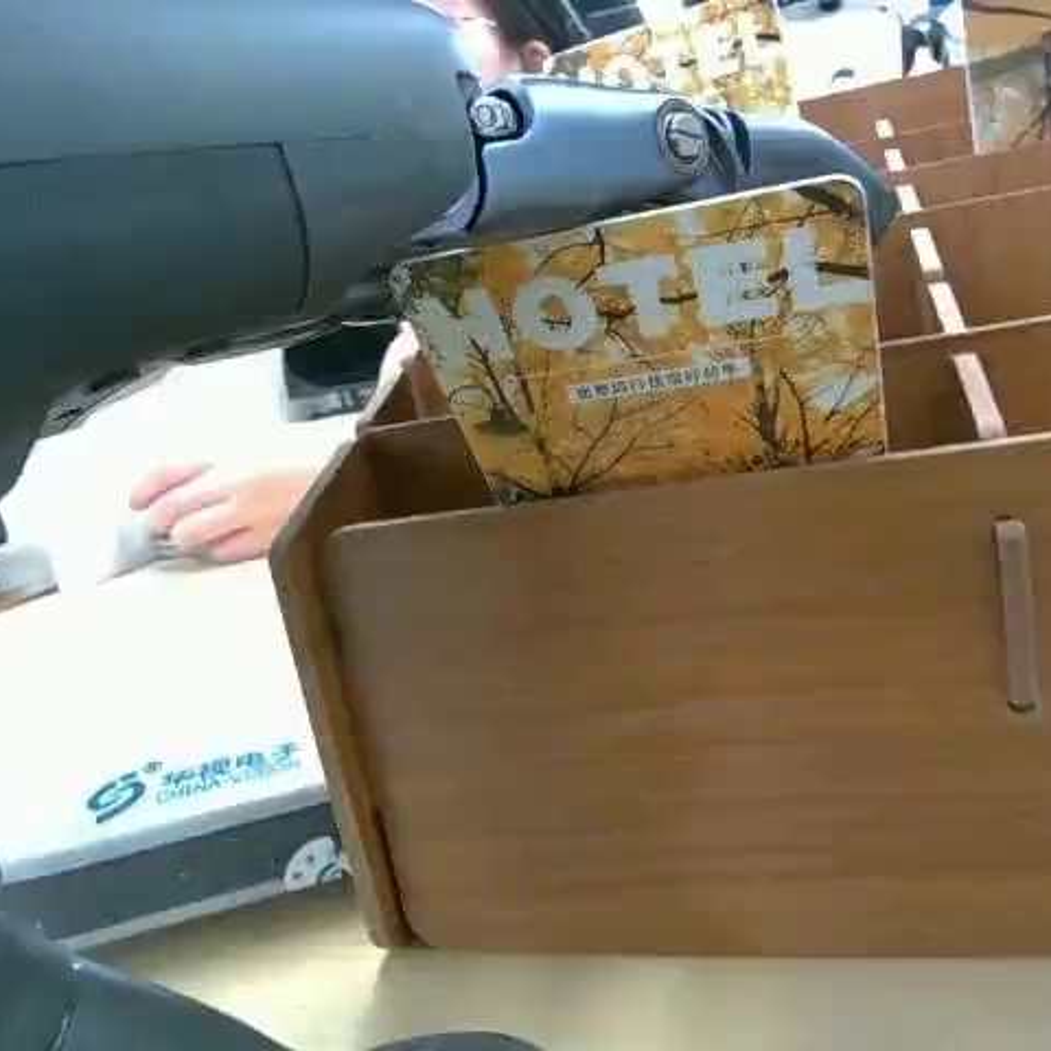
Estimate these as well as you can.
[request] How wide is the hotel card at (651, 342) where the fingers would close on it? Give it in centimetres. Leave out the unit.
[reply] 3.5
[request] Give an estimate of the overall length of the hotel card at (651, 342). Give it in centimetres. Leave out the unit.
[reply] 5.7
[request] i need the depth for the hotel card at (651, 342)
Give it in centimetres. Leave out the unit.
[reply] 11.6
